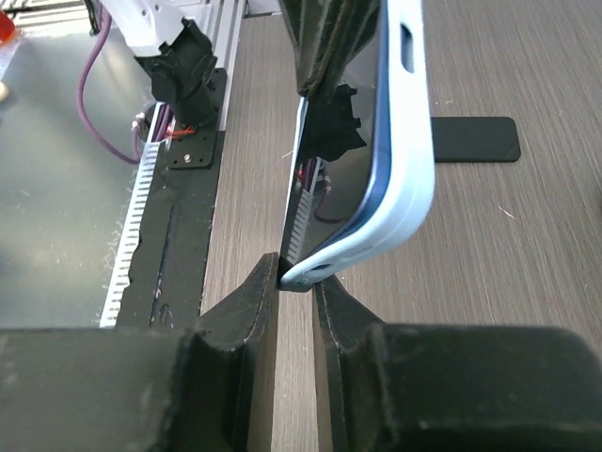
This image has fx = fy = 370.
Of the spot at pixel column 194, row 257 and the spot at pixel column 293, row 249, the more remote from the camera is the spot at pixel column 194, row 257.
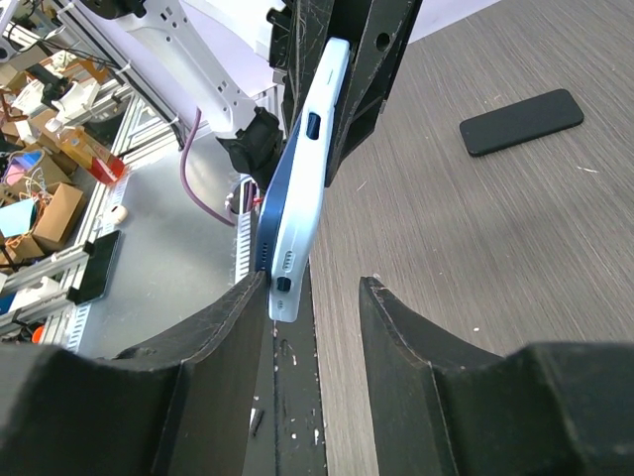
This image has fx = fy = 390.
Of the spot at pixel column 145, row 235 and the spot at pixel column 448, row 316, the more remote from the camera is the spot at pixel column 145, row 235.
